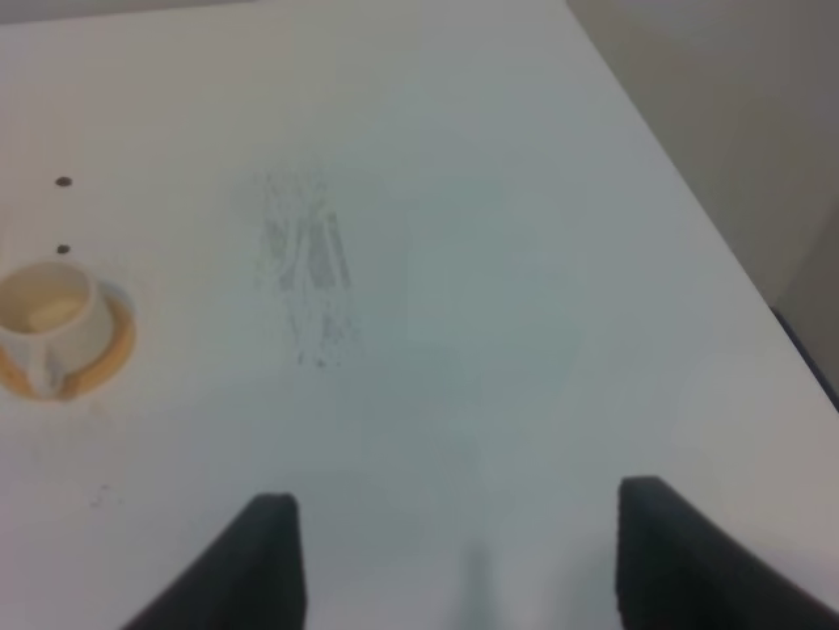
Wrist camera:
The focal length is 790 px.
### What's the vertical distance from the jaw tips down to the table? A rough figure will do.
I'd estimate 226 mm.

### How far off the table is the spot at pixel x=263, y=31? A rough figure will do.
Its height is 0 mm.

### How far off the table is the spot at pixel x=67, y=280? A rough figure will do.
It's 32 mm up.

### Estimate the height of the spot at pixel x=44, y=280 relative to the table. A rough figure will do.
Its height is 32 mm.

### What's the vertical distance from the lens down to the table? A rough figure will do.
The camera is at 336 mm.

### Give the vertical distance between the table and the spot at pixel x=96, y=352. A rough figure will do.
It's 16 mm up.

